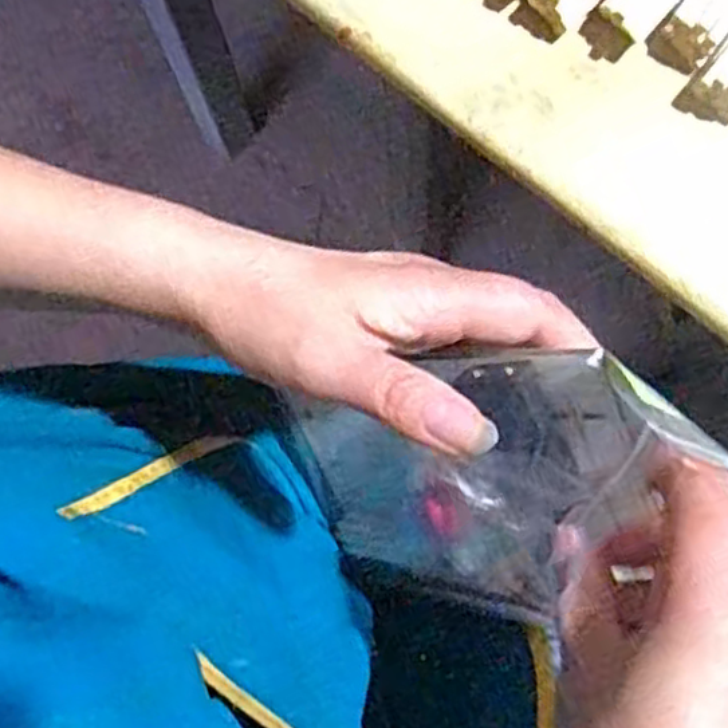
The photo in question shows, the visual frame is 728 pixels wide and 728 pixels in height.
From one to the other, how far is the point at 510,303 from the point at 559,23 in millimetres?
111

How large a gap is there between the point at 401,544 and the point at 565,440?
127 mm

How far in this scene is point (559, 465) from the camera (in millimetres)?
337

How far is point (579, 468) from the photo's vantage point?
0.334 metres

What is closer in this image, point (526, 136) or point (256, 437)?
point (526, 136)

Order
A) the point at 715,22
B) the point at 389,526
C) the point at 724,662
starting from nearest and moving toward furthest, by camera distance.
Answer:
the point at 724,662
the point at 715,22
the point at 389,526

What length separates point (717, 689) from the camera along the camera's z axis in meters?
0.244

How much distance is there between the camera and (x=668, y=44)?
1.121 ft

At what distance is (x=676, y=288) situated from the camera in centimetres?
33.7

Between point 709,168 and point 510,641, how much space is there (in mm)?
224

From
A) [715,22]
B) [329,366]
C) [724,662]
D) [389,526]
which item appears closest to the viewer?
[724,662]

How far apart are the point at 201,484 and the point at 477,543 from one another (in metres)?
0.132

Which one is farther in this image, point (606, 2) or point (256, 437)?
point (256, 437)

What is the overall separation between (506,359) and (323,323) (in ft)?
0.241

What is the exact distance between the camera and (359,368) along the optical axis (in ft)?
0.989

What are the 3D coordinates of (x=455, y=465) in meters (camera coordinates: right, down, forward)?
(0.036, 0.040, 0.362)

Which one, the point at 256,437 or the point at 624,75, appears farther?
the point at 256,437

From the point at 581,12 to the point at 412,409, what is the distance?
0.555ft

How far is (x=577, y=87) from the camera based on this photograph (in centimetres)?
34.7

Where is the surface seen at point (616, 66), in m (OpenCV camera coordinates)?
(0.097, -0.114, 0.348)

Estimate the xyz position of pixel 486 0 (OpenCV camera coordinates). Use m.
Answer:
(0.047, -0.140, 0.355)

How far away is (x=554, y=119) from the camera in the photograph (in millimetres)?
344

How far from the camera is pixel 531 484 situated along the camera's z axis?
34.3 cm
